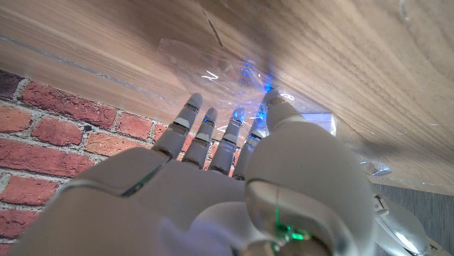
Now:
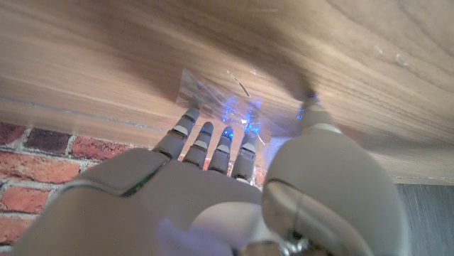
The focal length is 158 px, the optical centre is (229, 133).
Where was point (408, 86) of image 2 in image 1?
[401, 58]
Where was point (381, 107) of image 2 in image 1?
[366, 85]
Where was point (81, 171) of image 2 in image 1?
[33, 121]
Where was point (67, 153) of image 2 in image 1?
[16, 98]
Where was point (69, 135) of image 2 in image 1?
[21, 78]
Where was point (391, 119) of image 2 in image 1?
[372, 104]
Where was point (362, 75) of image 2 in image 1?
[355, 30]
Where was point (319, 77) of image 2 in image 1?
[305, 26]
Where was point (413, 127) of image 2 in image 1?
[390, 118]
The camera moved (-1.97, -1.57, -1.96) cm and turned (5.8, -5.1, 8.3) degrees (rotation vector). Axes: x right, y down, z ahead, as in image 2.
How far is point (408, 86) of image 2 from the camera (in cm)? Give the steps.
Same point in image 1: (401, 58)
Lens distortion: small, but non-square pixels can throw off triangulation
Estimated depth ≈ 10.3 cm
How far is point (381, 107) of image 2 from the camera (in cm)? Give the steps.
Same point in image 1: (366, 85)
Lens distortion: small
Without the rotation = (366, 85) rotated by (-5.8, 5.1, -8.3) degrees = (380, 78)
Shift in y = 78 − 107 = -29 px
Pixels from centre = 78 − 133 = -55 px
Depth = (focal length × move down − pixels from centre × move ahead) / shift = (158 × (-1.57) − (-55) × (-1.96)) / (-29) = (-248.06 − 107.8) / (-29) = -355.86 / (-29) = 12.3 cm
